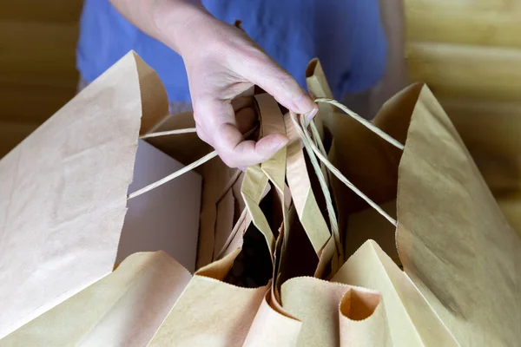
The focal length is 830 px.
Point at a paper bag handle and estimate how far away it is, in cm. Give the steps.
Position in the image: (322, 158)
Endpoints: (292, 112), (396, 225)
Apparent span = √((396 - 292)² + (225 - 112)²) = 154 px
True span ≈ 14.0 cm
Distance from the camera = focal length · true span / apparent span = 830 · 14.0 / 154 = 75.5 cm
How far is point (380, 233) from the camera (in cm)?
87.7
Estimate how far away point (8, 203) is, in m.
0.866
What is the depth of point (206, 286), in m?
0.720
